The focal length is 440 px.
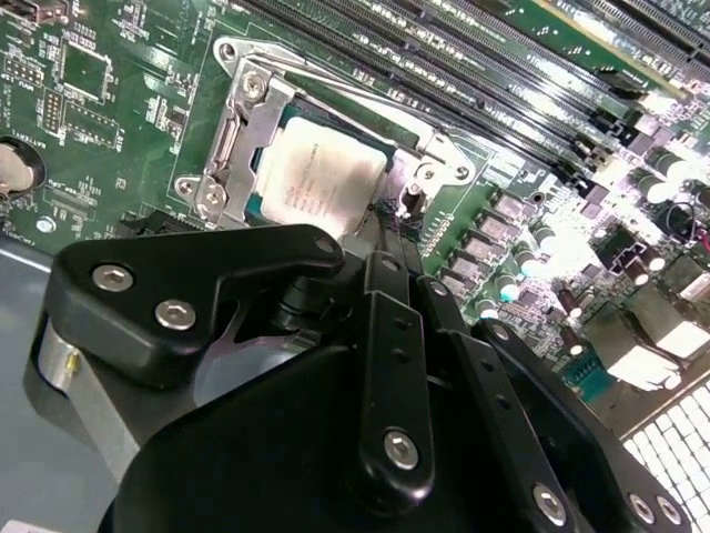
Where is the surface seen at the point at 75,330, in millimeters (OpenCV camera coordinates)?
(-44, 10, 69)

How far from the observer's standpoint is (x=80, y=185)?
18.1cm

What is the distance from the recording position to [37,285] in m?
0.19

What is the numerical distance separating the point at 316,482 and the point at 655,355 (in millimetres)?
166

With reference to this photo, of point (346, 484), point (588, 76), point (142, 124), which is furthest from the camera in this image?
point (142, 124)

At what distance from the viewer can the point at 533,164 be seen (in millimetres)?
163

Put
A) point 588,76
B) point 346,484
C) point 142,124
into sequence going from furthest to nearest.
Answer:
1. point 142,124
2. point 588,76
3. point 346,484

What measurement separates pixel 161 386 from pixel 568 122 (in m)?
0.15

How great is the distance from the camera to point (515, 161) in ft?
0.54

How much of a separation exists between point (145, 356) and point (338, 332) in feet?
0.15

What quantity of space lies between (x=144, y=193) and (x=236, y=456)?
5.93 inches

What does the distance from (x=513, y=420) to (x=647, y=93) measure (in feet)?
0.37

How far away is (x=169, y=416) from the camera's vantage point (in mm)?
68

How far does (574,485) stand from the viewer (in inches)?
3.46

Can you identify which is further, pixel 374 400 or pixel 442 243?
pixel 442 243

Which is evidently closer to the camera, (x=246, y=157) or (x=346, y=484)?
(x=346, y=484)

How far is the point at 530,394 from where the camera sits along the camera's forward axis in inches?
4.06

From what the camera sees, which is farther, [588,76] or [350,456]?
[588,76]

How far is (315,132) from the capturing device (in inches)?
6.08

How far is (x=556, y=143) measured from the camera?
0.513 feet

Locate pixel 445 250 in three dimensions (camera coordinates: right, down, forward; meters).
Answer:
(0.039, -0.006, 0.185)

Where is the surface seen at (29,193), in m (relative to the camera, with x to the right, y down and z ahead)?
(-0.137, -0.030, 0.184)

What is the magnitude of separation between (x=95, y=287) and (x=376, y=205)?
0.356ft
